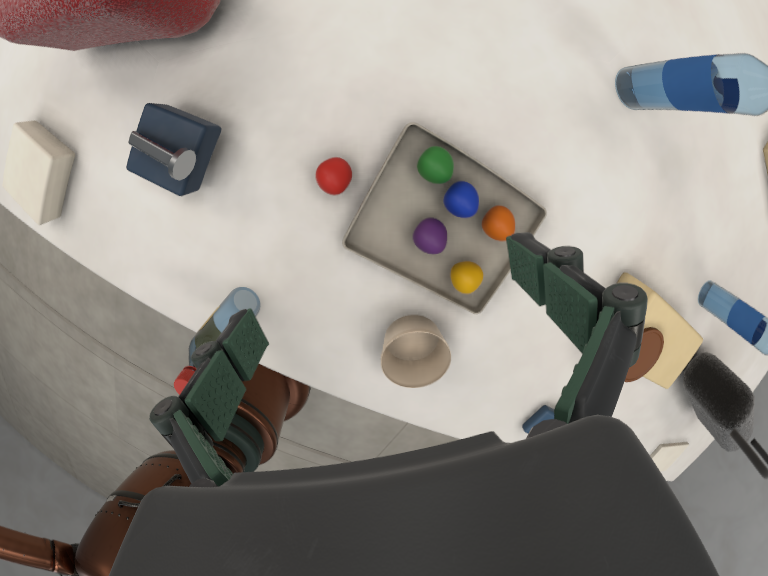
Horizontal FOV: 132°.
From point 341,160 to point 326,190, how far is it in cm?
4.0

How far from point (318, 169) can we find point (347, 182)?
0.123 feet

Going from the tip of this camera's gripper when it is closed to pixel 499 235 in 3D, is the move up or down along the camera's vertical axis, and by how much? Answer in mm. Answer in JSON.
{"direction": "up", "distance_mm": 68}

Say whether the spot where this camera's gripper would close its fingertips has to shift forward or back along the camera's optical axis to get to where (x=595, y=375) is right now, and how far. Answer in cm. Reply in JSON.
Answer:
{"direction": "back", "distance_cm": 10.4}

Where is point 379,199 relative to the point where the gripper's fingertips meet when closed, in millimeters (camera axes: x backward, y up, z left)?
(-243, 115, 3)

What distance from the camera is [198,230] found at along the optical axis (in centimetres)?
42.2

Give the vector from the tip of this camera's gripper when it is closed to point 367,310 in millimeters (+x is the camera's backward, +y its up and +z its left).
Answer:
(-311, -30, 22)

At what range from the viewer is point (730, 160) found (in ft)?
1.21

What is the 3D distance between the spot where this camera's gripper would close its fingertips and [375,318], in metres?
0.32

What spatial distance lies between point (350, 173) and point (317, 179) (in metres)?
0.04

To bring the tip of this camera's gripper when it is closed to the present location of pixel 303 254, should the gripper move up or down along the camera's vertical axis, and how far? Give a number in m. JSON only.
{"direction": "up", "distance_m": 0.048}

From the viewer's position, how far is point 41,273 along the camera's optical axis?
1.19 m

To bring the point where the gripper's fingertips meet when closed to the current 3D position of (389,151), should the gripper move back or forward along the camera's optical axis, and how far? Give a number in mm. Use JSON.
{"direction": "forward", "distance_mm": 220}

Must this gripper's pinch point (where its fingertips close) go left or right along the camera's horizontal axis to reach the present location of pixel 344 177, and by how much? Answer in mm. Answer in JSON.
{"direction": "left", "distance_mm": 43}

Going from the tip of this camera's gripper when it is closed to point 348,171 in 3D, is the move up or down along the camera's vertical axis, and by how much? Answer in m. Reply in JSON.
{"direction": "up", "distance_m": 0.139}

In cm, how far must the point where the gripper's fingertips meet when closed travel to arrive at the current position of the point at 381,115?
29.3

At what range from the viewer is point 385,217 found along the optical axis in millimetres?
423

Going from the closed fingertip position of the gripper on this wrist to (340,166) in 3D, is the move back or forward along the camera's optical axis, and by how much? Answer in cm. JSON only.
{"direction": "forward", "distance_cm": 19.5}

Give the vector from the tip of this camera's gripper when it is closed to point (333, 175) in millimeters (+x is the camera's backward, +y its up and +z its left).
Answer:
(-191, 130, 55)

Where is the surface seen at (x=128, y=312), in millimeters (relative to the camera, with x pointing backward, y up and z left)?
(-1300, -120, 1254)
